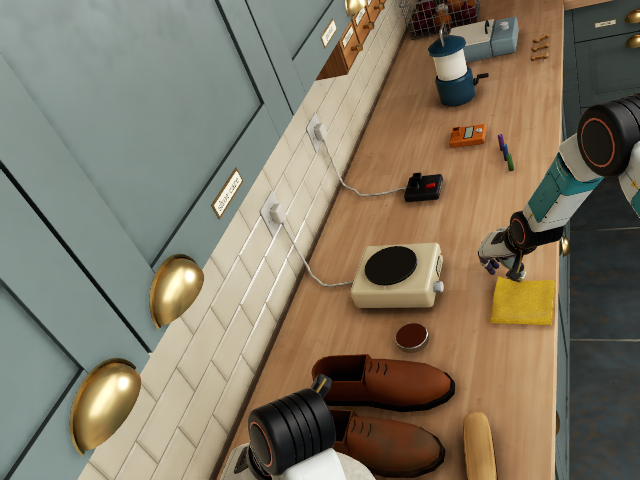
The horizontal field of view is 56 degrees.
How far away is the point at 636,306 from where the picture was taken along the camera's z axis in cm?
222.5

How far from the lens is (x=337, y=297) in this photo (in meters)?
1.45

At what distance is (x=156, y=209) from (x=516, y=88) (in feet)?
5.16

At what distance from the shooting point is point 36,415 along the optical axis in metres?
0.48

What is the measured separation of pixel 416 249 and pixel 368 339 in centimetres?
24.0

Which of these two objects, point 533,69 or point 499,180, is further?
point 533,69

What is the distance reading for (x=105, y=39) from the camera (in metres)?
0.58

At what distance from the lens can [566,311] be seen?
211.7 cm

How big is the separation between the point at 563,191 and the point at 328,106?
1003 millimetres

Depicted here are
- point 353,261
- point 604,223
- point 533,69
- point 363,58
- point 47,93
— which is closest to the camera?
point 47,93

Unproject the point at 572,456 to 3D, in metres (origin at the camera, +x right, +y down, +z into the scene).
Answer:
(0.798, 0.684, 1.891)

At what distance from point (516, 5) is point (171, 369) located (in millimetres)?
2035

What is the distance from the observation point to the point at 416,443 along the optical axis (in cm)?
104.0

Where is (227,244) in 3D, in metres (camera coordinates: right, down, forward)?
(-0.198, 0.010, 1.281)

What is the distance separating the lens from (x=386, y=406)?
1155mm

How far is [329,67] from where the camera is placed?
1458 mm

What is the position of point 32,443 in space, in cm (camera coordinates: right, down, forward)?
(-22.8, 16.1, 47.4)

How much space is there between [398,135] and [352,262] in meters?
0.59

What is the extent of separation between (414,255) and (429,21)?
57.22 inches

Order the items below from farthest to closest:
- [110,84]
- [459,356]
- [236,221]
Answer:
[236,221]
[459,356]
[110,84]

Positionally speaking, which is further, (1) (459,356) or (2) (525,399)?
(1) (459,356)

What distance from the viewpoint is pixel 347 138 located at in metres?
1.92

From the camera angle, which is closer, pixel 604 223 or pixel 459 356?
pixel 459 356
